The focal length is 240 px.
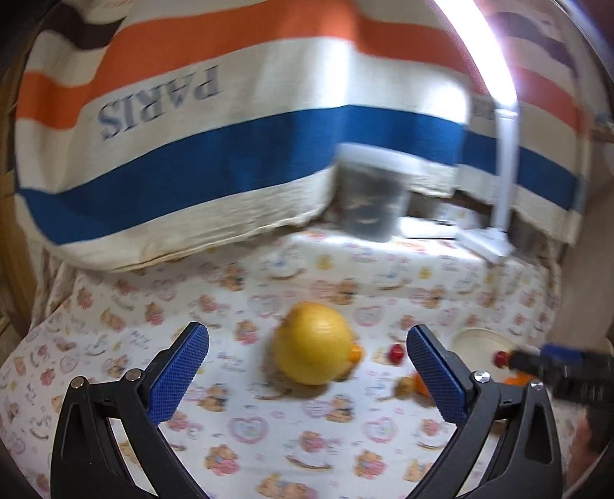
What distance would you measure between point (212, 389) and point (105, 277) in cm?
22.0

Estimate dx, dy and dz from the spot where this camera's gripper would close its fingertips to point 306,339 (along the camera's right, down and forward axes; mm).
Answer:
(1, 42, 77)

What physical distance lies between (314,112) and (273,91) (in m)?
0.04

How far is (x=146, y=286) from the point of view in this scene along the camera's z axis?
257 millimetres

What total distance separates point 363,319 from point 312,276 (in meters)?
0.09

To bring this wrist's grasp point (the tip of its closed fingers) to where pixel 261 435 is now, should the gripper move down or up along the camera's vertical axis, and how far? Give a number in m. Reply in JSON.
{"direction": "down", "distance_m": 0.134}

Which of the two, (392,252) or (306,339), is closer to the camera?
(306,339)

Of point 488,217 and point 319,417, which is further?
point 488,217

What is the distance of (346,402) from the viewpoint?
0.722 feet

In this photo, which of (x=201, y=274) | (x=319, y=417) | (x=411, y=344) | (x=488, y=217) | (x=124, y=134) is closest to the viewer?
(x=411, y=344)

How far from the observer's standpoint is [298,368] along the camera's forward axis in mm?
208

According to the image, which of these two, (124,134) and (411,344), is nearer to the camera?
(411,344)

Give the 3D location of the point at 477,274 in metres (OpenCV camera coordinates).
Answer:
(0.253, 0.027, 0.280)

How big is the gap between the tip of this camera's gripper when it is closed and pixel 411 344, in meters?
0.06

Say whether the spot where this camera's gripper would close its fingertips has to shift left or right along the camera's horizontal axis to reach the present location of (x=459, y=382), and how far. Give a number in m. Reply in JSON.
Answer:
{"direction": "right", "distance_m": 0.053}

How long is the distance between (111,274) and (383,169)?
1.223ft

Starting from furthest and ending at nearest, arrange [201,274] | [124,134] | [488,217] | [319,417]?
[488,217], [201,274], [319,417], [124,134]

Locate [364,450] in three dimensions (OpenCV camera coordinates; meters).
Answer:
(0.056, 0.186, 0.164)

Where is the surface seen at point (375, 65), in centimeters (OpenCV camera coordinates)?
(9.3, -25.3, 22.7)

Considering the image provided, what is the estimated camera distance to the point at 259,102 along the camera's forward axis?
171 millimetres

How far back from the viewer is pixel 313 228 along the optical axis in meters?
0.28

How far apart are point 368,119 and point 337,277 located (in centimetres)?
21.4

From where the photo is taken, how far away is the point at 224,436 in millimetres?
163

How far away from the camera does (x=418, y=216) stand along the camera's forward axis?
1.191ft

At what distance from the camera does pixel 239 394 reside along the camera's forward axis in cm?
21.3

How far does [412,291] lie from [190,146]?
0.30 metres

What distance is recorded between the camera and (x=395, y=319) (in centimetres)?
29.3
